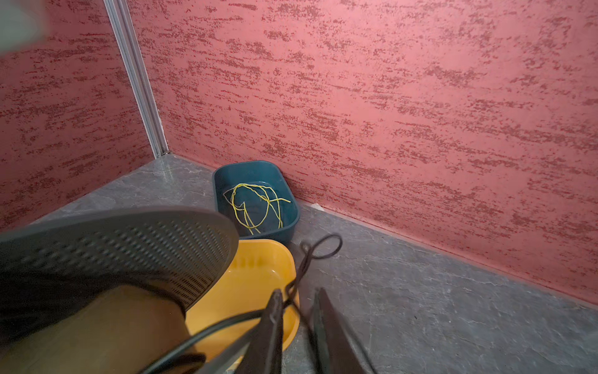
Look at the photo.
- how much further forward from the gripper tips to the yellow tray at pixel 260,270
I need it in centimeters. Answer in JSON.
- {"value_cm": 21.8}
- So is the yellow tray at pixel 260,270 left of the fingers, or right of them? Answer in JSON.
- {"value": "left"}
